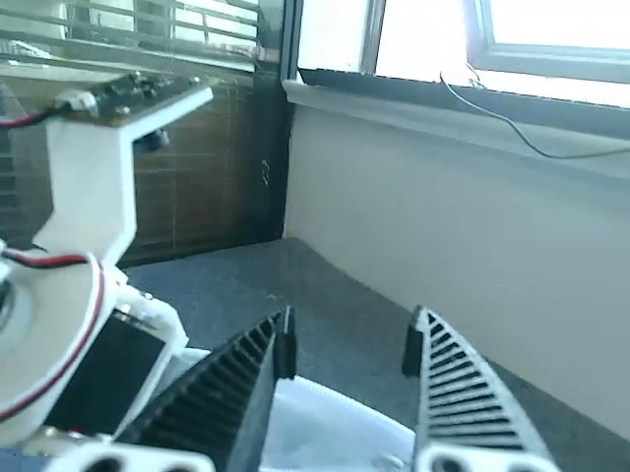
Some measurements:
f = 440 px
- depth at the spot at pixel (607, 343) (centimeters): 41
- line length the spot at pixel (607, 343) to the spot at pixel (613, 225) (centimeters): 11
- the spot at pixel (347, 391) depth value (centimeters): 44
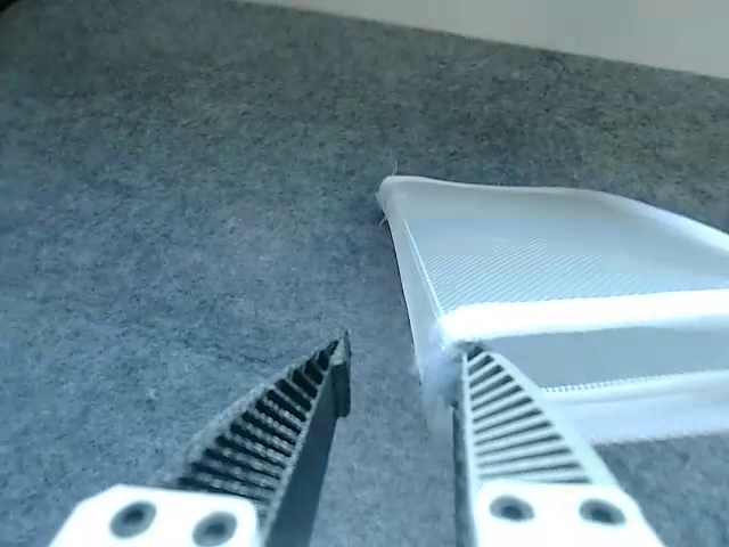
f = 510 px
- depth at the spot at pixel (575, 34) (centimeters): 38
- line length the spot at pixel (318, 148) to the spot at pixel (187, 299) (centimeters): 13
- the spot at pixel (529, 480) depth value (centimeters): 8
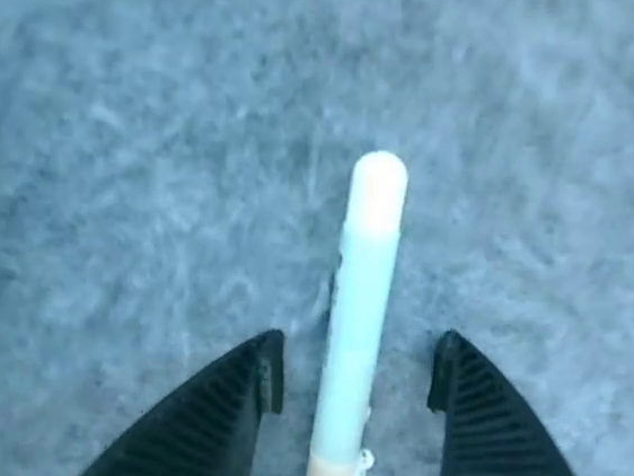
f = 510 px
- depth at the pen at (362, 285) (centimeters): 11
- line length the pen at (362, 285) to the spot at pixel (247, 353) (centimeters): 3
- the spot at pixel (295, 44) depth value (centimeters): 10
